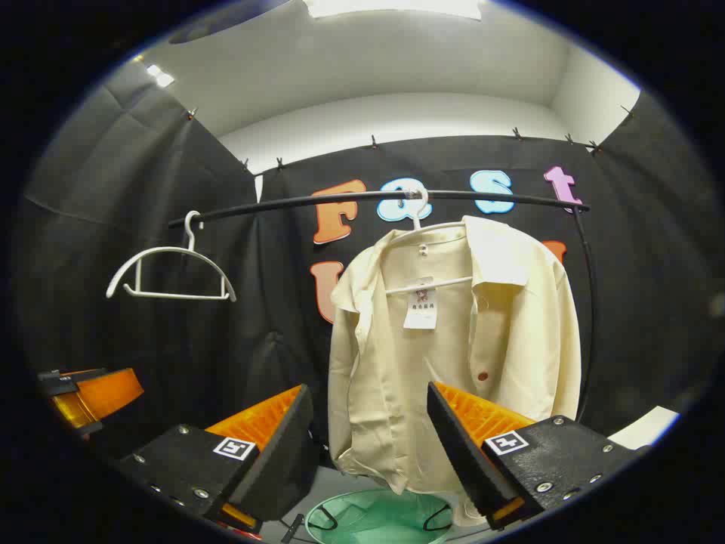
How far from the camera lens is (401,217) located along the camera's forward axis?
1.06 meters

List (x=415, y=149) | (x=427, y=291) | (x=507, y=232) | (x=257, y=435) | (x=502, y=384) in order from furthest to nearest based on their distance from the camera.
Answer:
(x=415, y=149) > (x=427, y=291) > (x=507, y=232) > (x=502, y=384) > (x=257, y=435)

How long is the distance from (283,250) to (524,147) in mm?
1452

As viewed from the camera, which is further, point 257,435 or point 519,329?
point 519,329

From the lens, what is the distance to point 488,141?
997 mm

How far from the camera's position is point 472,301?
0.36m

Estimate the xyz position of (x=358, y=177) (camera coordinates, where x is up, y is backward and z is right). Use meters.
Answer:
(0.551, -1.163, -0.021)

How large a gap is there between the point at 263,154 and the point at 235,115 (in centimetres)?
58.4

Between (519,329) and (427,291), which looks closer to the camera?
(519,329)

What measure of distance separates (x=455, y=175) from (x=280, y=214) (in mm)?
907

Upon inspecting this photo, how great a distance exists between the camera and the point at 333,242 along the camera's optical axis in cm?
113.4

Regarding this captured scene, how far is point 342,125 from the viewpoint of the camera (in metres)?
1.71

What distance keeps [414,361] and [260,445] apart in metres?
0.38

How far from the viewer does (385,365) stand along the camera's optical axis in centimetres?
41.7

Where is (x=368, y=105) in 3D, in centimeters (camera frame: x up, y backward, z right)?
(175.5, -174.5, 5.1)

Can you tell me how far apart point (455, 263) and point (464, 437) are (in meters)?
0.34

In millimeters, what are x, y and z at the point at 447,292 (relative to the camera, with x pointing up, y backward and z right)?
(-39, -388, 143)

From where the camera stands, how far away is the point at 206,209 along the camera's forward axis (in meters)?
0.89

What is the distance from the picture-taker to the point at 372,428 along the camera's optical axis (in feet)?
1.17

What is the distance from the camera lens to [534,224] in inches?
35.54

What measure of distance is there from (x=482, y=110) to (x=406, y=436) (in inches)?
97.84

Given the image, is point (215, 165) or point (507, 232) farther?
point (215, 165)

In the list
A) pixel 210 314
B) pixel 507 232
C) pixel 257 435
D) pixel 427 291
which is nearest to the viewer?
pixel 257 435
